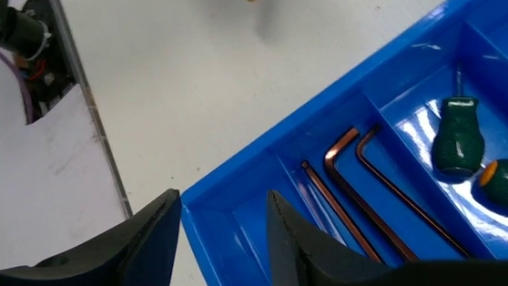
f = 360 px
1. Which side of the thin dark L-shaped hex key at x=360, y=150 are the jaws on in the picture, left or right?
left
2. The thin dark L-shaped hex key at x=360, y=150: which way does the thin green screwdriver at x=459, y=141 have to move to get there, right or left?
left
